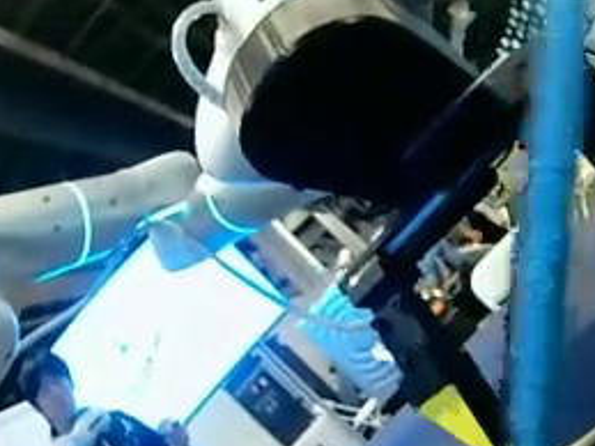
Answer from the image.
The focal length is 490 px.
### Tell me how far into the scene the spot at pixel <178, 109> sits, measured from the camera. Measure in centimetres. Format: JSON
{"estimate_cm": 597.7}

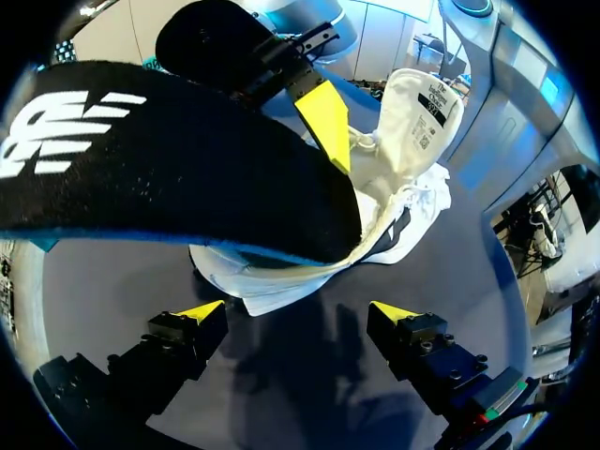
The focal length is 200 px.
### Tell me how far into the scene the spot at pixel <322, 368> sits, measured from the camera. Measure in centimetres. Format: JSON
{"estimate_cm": 15.2}

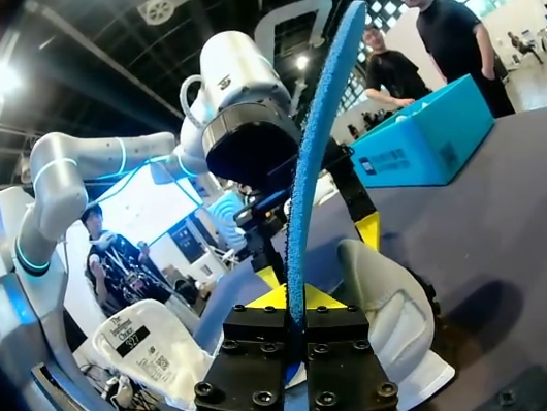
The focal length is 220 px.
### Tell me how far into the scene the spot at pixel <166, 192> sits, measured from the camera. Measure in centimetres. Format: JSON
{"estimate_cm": 175.6}

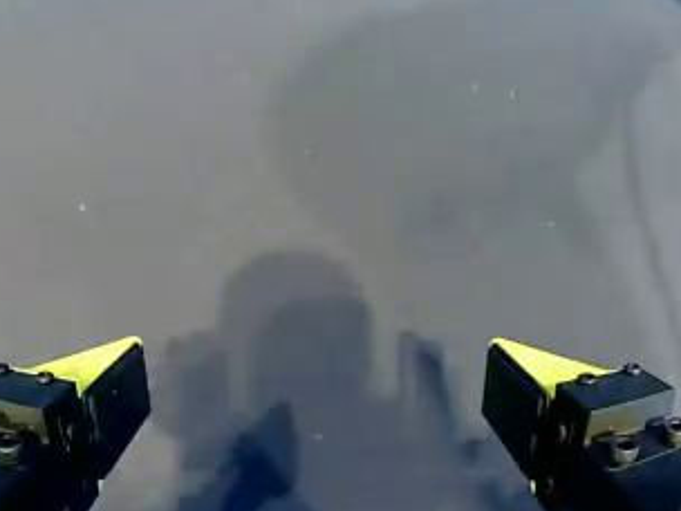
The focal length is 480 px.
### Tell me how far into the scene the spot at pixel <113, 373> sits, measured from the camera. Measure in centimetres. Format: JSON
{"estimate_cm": 8.7}

